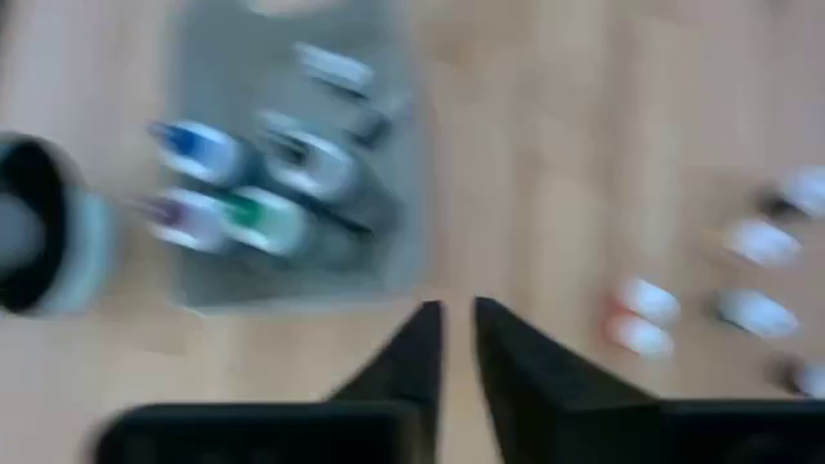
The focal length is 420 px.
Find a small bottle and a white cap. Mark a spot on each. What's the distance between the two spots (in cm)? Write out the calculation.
Small bottle: at (204, 154), depth ~ 20.3 cm
White cap: at (761, 242), depth ~ 21.0 cm
Offset in the image plane ~ 28.2 cm
Depth offset = 21.0 - 20.3 = 0.7 cm
Distance = sqrt(offset in the image plane**2 + depth offset**2) = sqrt(28.2**2 + 0.7**2) = 28.2 cm
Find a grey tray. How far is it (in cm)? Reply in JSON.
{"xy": [236, 77], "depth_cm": 29.7}
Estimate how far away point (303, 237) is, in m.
0.20
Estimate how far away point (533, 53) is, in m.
0.29
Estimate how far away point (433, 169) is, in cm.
29.0
